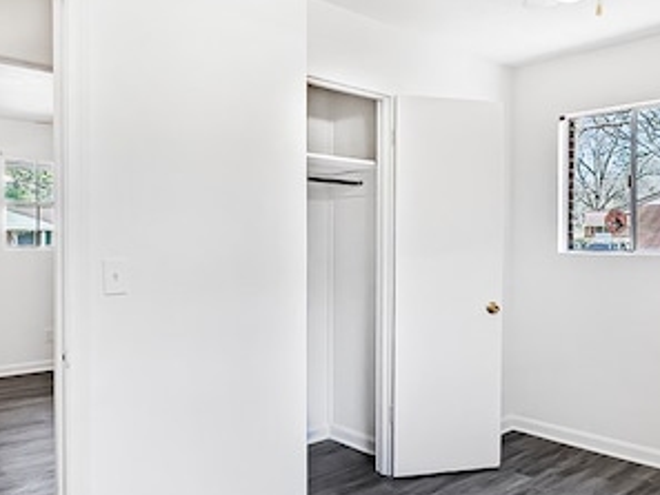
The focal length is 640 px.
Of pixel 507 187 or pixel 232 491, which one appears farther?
pixel 507 187

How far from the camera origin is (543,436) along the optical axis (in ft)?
13.4

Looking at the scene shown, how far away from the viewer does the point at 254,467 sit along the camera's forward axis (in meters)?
2.58

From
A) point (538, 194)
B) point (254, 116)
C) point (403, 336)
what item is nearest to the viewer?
point (254, 116)

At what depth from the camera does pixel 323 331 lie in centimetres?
434

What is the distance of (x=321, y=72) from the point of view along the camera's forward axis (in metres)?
3.32

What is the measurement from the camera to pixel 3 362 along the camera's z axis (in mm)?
6825

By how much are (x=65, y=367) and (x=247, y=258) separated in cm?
76

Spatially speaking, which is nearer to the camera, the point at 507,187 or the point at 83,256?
the point at 83,256

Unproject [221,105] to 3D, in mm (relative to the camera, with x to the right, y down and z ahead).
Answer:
(-385, -515, 2556)

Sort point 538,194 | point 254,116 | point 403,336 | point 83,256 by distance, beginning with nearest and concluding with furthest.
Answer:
point 83,256 → point 254,116 → point 403,336 → point 538,194

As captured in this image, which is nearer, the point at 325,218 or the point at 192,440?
the point at 192,440

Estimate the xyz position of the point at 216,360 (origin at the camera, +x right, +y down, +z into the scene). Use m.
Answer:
(-0.42, 0.45, 2.51)

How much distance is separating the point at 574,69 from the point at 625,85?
39 centimetres

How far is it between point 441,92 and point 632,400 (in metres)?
2.20

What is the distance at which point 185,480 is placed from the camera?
2.39 m

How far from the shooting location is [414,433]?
3.53 m

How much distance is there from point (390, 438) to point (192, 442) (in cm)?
146

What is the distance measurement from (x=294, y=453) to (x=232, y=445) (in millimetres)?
318

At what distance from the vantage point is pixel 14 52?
10.4ft

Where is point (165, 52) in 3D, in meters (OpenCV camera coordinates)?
(-0.55, -0.67, 2.44)

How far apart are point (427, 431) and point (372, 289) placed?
0.95 metres

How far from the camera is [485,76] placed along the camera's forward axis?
4.23 metres
